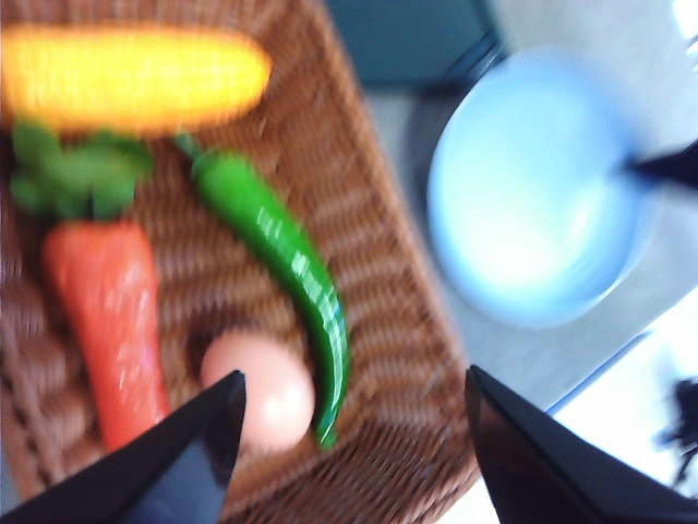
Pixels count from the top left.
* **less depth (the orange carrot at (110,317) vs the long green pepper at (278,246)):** the orange carrot
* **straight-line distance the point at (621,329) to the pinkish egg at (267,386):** 39 cm
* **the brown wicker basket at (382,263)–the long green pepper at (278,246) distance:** 6 cm
